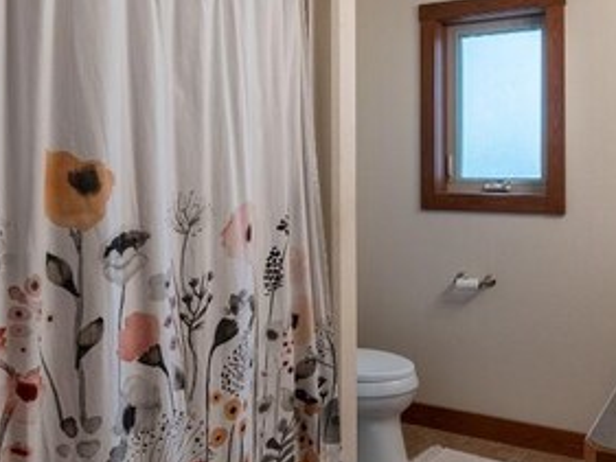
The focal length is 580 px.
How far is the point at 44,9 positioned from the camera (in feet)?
3.54

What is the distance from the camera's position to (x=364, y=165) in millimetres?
2884

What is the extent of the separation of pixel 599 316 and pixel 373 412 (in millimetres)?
994

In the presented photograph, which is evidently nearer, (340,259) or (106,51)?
(106,51)

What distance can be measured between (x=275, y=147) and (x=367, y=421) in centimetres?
131

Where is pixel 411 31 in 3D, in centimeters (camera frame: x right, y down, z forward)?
(49, -95, 266)

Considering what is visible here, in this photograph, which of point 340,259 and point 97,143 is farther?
point 340,259

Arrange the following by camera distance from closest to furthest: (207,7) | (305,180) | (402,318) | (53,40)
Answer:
(53,40)
(207,7)
(305,180)
(402,318)

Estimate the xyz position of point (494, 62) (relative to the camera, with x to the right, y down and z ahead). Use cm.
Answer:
(86, -78, 252)

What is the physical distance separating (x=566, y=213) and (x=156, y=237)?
1731 mm

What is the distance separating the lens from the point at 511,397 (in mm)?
2522

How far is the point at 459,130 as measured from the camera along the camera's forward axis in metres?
2.65

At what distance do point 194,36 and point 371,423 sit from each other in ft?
5.46

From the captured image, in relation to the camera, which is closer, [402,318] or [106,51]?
[106,51]

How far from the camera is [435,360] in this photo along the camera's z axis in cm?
274

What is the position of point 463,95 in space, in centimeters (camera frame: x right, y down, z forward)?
(74, -65, 263)

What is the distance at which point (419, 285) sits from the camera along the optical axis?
2757mm

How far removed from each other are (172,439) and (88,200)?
52 centimetres

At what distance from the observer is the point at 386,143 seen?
280 centimetres

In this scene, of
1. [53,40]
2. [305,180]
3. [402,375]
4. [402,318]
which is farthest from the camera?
[402,318]

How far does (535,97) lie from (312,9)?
1234 millimetres

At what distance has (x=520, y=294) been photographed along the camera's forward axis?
2463 millimetres

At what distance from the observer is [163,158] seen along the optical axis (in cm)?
126
